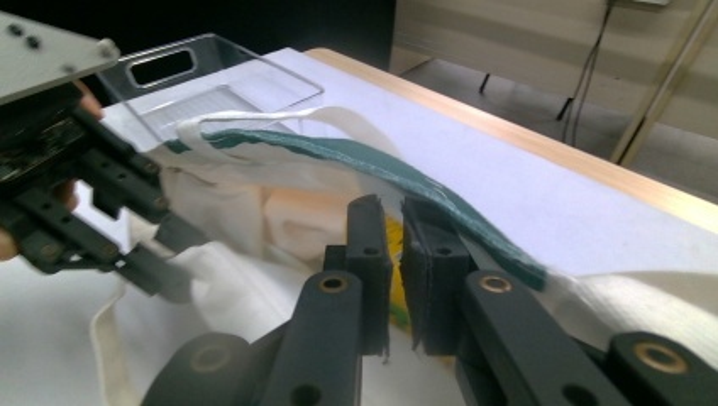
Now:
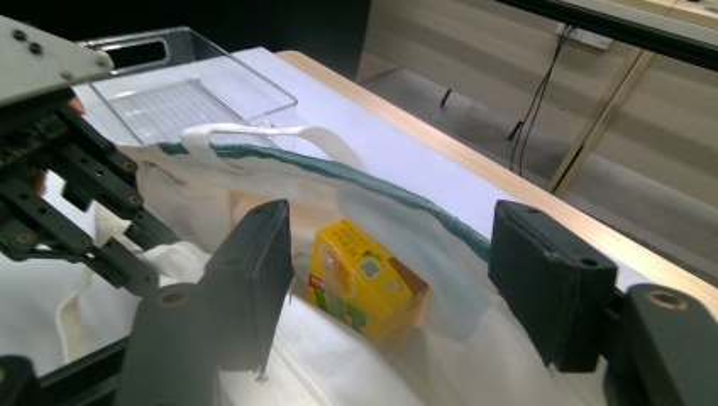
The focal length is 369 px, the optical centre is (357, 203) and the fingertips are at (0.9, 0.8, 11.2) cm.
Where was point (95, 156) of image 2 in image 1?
[117, 160]
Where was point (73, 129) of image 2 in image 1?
[91, 133]
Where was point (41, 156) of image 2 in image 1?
[62, 164]
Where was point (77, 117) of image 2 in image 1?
[93, 121]
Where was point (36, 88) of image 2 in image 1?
[36, 85]
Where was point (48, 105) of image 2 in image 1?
[55, 105]
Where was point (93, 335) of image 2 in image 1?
[136, 346]
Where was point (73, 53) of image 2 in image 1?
[75, 44]
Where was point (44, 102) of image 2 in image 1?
[50, 101]
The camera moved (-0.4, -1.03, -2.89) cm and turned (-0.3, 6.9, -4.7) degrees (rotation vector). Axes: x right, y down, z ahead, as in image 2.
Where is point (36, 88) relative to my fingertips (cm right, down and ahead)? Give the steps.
Same point in image 1: (36, 85)
Lens distortion: small
With the camera's turn undone = (36, 85) rotated by (0.3, -6.9, 4.7) degrees = (-39, 37)
Parallax in x = -39 − 36 = -75 px
Pixels from centre = -39 − 357 = -396 px
Depth = (focal length × move right − pixels from centre × move ahead) ÷ parallax = (369 × (-0.4) − (-396) × (-2.89)) ÷ (-75) = (-147.6 − 1144.44) ÷ (-75) = -1292.04 ÷ (-75) = 17.2 cm
Right of the camera = (x − centre x) × depth ÷ focal length = (36 − 357) × 17.2 ÷ 369 = -15.0 cm
Down from the camera = (y − centre y) × depth ÷ focal length = (88 − 203) × 17.2 ÷ 369 = -5.4 cm
From the fingertips = (right, down, depth) − fingertips = (-15.0, -5.4, 17.2) − (0.9, 0.8, 11.2) = (-15.9, -6.2, 6.0) cm
Between the fingers? no
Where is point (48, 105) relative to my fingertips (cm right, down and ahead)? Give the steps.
Same point in image 1: (55, 105)
Lens distortion: small
With the camera's turn undone = (55, 105) rotated by (0.3, -6.9, 4.7) degrees = (-18, 62)
Parallax in x = -18 − 48 = -66 px
Pixels from centre = -18 − 357 = -375 px
Depth = (focal length × move right − pixels from centre × move ahead) ÷ parallax = (369 × (-0.4) − (-375) × (-2.89)) ÷ (-66) = (-147.6 − 1083.75) ÷ (-66) = -1231.35 ÷ (-66) = 18.7 cm
Right of the camera ≈ -15.9 cm
Down from the camera ≈ -5.0 cm
From the fingertips = (right, down, depth) − fingertips = (-15.9, -5.0, 18.7) − (0.9, 0.8, 11.2) = (-16.8, -5.8, 7.5) cm
Between the fingers? no
